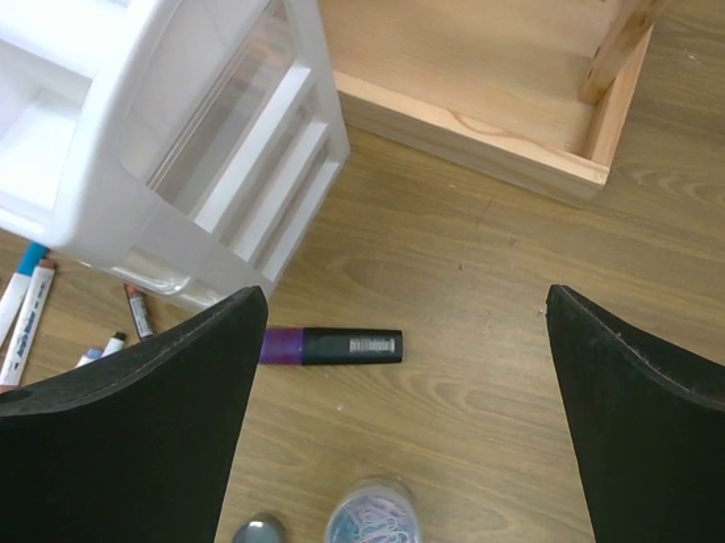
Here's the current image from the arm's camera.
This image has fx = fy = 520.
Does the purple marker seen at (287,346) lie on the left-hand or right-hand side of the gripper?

Left

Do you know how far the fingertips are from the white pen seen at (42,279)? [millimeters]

372 millimeters

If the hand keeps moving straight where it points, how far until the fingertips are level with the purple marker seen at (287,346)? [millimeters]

96 millimeters

